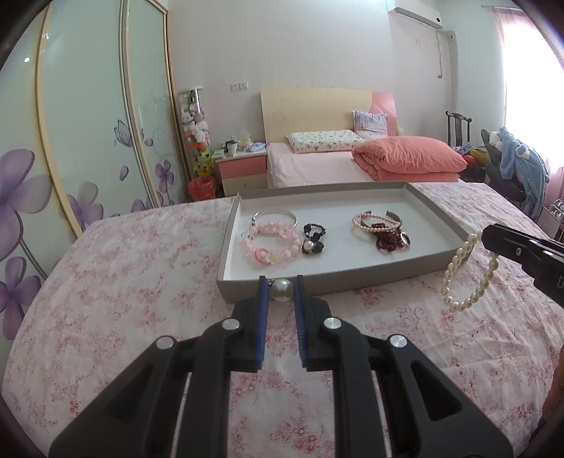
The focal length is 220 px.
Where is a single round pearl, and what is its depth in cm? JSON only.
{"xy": [281, 289], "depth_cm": 11.7}
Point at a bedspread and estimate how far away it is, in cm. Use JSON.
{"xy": [123, 282], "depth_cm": 24.4}
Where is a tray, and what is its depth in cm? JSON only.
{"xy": [428, 260], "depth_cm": 20.1}
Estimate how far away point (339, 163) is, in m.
1.490
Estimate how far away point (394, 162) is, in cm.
103.7
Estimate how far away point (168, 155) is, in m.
1.678
